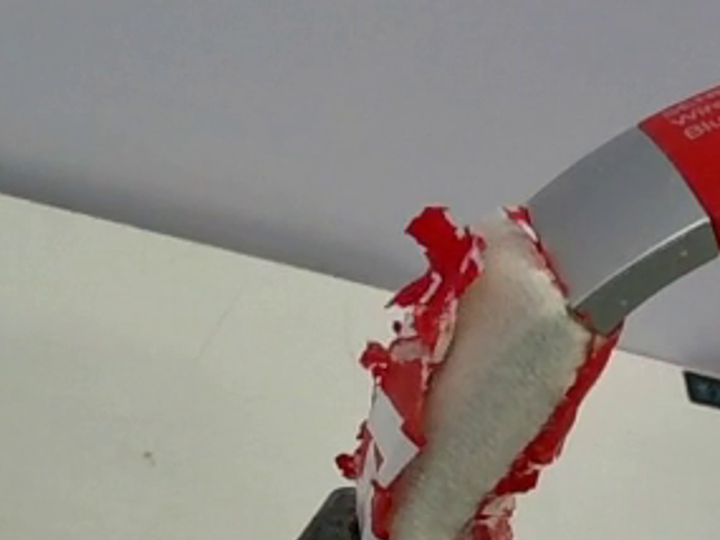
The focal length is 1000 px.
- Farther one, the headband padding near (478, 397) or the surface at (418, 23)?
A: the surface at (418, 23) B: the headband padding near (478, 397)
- A
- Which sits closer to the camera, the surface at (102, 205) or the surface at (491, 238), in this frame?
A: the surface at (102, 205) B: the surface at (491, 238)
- B
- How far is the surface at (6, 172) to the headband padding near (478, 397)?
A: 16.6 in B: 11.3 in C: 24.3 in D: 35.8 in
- C
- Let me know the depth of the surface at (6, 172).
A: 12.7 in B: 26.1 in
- B
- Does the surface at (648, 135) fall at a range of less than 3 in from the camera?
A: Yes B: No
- B
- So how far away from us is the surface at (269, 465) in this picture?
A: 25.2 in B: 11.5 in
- A
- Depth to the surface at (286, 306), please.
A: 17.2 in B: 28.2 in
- B
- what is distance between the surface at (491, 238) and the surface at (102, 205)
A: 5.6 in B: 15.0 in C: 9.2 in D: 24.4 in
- D
